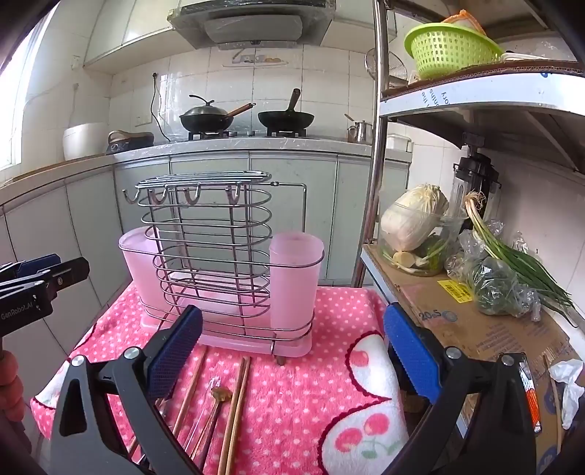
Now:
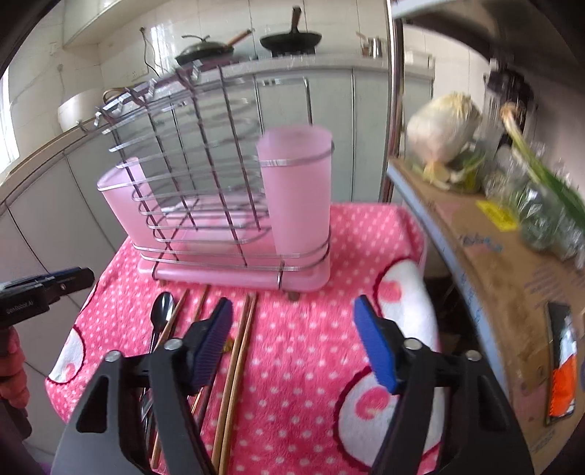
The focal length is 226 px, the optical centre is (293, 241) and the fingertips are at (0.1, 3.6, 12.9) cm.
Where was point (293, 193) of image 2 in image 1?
[292, 285]
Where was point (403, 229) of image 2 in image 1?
[372, 309]
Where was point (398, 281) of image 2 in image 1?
[366, 350]
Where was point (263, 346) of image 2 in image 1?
[257, 398]
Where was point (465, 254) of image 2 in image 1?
[424, 326]
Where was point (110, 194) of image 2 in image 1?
[131, 255]
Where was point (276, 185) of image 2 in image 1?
[279, 279]
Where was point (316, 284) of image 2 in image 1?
[301, 352]
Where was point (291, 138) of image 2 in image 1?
[293, 243]
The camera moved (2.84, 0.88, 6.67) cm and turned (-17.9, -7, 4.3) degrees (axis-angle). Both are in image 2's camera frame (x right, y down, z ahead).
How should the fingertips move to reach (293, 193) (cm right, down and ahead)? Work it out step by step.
Match in image 1: (292, 285)
Lens distortion: small
Corrected for the turn = (292, 285) rotated by (17.9, 7, -4.3) degrees = (320, 213)
Parallax in x = 320 - 293 = 27 px
Pixels from centre = 320 - 293 = 27 px
Depth = (focal length × move right - pixels from centre × move ahead) / parallax = (226 × 2.84 - 27 × 6.67) / 27 = (641.84 - 180.09) / 27 = 461.75 / 27 = 17.1 cm
Right of the camera = (x - centre x) × depth / focal length = (293 - 293) × 17.1 / 226 = 0.0 cm
Down from the camera = (y - centre y) × depth / focal length = (193 - 241) × 17.1 / 226 = -3.6 cm
From the fingertips = (right, down, depth) - fingertips = (0.0, -3.6, 17.1) - (0.1, 3.6, 12.9) = (-0.1, -7.2, 4.2) cm
Is that point where the fingertips would close? no
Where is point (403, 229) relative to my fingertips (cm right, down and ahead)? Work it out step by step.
Match in image 1: (372, 309)
Lens distortion: small
Corrected for the turn = (372, 309) rotated by (17.9, 7, -4.3) degrees = (403, 231)
Parallax in y = 231 - 229 = 2 px, too small to triangulate
Depth by eye ≈ 29.8 cm
Right of the camera ≈ 15.9 cm
Down from the camera ≈ -1.7 cm
From the fingertips = (right, down, depth) - fingertips = (15.9, -1.7, 29.8) - (0.1, 3.6, 12.9) = (15.8, -5.3, 16.9) cm
Is that point where the fingertips would close? no
